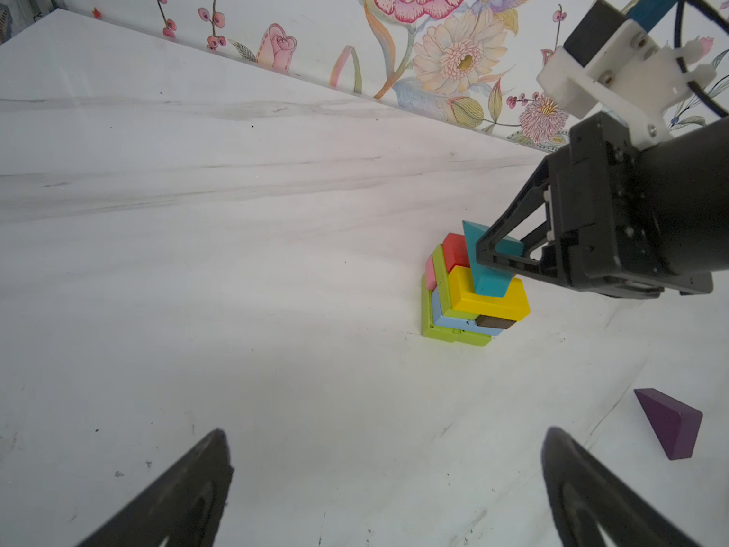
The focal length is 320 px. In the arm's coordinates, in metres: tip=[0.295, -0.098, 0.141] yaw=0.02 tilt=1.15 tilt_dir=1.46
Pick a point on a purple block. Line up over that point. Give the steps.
Purple block: pixel (670, 423)
Going straight down, the gripper lands at: (320, 495)
Error right in the image ~ 0.299 m
Error up in the image ~ 0.052 m
Image right, in the arm's axes = (cos(yaw), sin(yaw)) = (cos(0.02), sin(0.02)) = (1.000, 0.020)
Image up, in the arm's axes = (-sin(yaw), cos(yaw)) = (-0.020, 1.000)
Move = error right * image right + error up * image up = 0.299 * (1.000, 0.020) + 0.052 * (-0.020, 1.000) = (0.298, 0.058) m
New position = tip + move = (0.295, -0.098) + (0.298, 0.058) = (0.593, -0.040) m
Distance to move = sqrt(0.298**2 + 0.058**2) = 0.304 m
Lined up before moving (within 0.02 m)? 0.304 >= 0.02, so no
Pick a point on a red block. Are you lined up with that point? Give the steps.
Red block: pixel (454, 249)
Going straight down, the gripper lands at: (320, 495)
Error right in the image ~ 0.081 m
Error up in the image ~ 0.154 m
Image right, in the arm's axes = (cos(yaw), sin(yaw)) = (cos(0.02), sin(0.02)) = (1.000, 0.020)
Image up, in the arm's axes = (-sin(yaw), cos(yaw)) = (-0.020, 1.000)
Move = error right * image right + error up * image up = 0.081 * (1.000, 0.020) + 0.154 * (-0.020, 1.000) = (0.078, 0.156) m
New position = tip + move = (0.295, -0.098) + (0.078, 0.156) = (0.373, 0.058) m
Distance to move = sqrt(0.078**2 + 0.156**2) = 0.174 m
Lined up (within 0.02 m)? 0.174 >= 0.02, so no
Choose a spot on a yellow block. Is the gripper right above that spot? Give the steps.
Yellow block: pixel (487, 303)
Going straight down, the gripper lands at: (320, 495)
Error right in the image ~ 0.102 m
Error up in the image ~ 0.109 m
Image right, in the arm's axes = (cos(yaw), sin(yaw)) = (cos(0.02), sin(0.02)) = (1.000, 0.020)
Image up, in the arm's axes = (-sin(yaw), cos(yaw)) = (-0.020, 1.000)
Move = error right * image right + error up * image up = 0.102 * (1.000, 0.020) + 0.109 * (-0.020, 1.000) = (0.100, 0.111) m
New position = tip + move = (0.295, -0.098) + (0.100, 0.111) = (0.395, 0.013) m
Distance to move = sqrt(0.100**2 + 0.111**2) = 0.149 m
Lined up (within 0.02 m)? 0.149 >= 0.02, so no
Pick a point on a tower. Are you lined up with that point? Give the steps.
Tower: pixel (458, 310)
Going straight down, the gripper lands at: (320, 495)
Error right in the image ~ 0.085 m
Error up in the image ~ 0.107 m
Image right, in the arm's axes = (cos(yaw), sin(yaw)) = (cos(0.02), sin(0.02)) = (1.000, 0.020)
Image up, in the arm's axes = (-sin(yaw), cos(yaw)) = (-0.020, 1.000)
Move = error right * image right + error up * image up = 0.085 * (1.000, 0.020) + 0.107 * (-0.020, 1.000) = (0.083, 0.109) m
New position = tip + move = (0.295, -0.098) + (0.083, 0.109) = (0.378, 0.011) m
Distance to move = sqrt(0.083**2 + 0.109**2) = 0.137 m
Lined up (within 0.02 m)? 0.137 >= 0.02, so no
